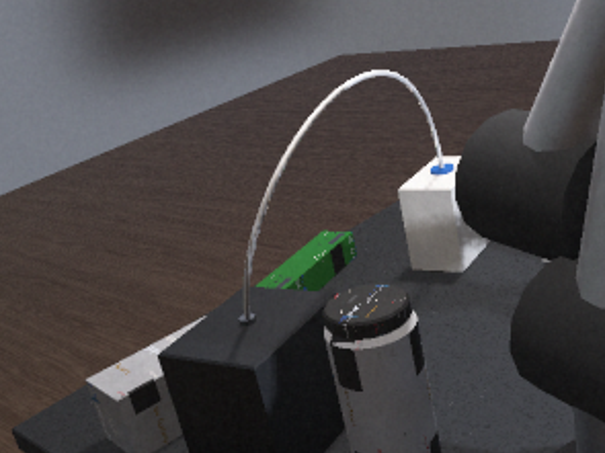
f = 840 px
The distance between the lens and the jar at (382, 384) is 0.62 m.
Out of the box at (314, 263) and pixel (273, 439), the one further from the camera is the box at (314, 263).
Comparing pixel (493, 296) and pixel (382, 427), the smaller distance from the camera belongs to pixel (382, 427).
